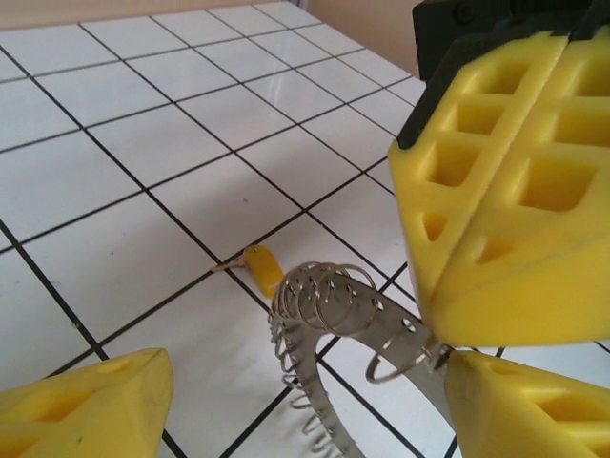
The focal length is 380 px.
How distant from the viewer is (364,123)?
0.48 meters

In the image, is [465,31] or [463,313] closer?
[463,313]

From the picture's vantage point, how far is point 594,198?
5.9 cm

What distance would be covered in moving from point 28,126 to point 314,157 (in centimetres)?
27.1

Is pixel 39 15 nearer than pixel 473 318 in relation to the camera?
No

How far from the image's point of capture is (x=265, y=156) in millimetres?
390

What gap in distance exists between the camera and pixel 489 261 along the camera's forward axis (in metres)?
0.06

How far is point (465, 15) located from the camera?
0.11 m

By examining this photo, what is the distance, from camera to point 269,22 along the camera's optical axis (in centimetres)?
62.7

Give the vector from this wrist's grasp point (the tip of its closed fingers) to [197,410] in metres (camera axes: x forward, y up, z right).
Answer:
(0.126, -0.071, -0.063)

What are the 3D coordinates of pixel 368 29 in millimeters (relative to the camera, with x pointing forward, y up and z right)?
(704, 380, 123)

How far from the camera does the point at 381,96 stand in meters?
0.55

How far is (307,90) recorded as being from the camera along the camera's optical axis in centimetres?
50.4

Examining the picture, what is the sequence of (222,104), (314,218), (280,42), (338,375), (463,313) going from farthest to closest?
(280,42), (222,104), (314,218), (338,375), (463,313)

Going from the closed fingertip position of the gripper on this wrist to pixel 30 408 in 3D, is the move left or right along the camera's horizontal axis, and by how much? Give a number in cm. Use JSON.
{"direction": "left", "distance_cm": 5.0}

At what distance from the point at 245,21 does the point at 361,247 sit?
18.37 inches

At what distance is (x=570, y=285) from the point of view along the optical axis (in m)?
0.06

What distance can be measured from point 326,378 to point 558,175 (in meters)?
0.22

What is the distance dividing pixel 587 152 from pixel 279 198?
30.0cm

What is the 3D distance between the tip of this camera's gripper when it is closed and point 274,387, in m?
0.16

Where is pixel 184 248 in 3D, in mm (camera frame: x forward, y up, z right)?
(293, -14, -92)

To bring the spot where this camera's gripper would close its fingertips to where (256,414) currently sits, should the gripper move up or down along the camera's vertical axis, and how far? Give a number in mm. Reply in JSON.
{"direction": "down", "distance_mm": 77}

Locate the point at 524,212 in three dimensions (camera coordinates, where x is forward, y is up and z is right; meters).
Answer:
(0.064, 0.003, 0.038)

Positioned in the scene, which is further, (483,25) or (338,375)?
(338,375)

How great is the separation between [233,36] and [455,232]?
583 millimetres

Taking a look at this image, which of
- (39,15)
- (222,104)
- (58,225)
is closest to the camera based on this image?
(58,225)

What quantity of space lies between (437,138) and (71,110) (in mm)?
395
